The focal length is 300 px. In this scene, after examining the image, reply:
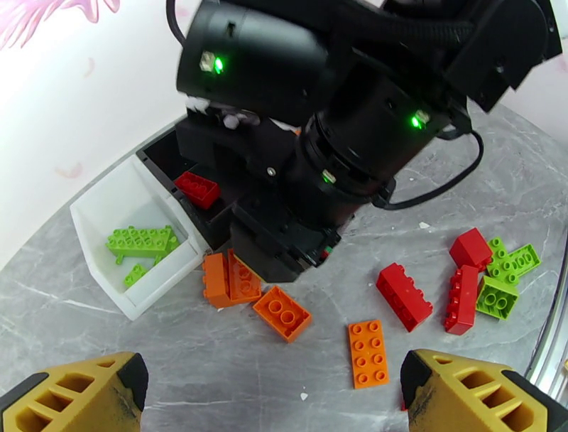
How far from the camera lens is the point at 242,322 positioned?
0.294 metres

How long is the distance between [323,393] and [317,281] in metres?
0.118

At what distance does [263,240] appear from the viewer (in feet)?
0.597

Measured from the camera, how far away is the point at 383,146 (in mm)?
124

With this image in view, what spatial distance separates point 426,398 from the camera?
7.1 centimetres

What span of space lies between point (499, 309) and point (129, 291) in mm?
396

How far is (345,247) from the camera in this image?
326mm

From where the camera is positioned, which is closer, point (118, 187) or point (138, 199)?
point (118, 187)

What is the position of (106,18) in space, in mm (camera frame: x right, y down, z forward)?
(-302, -368, 357)

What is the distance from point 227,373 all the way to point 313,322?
99mm

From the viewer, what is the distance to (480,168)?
36.0cm

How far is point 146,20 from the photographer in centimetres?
41.3

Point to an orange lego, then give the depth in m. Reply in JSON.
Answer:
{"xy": [368, 353], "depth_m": 0.245}

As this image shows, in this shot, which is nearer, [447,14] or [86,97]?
[447,14]

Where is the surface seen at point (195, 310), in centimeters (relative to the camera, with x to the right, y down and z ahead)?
(-8.7, 9.2, 30.9)

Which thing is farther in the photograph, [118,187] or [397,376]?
[118,187]

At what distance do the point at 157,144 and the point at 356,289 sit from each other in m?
0.315

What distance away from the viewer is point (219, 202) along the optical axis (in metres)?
0.395
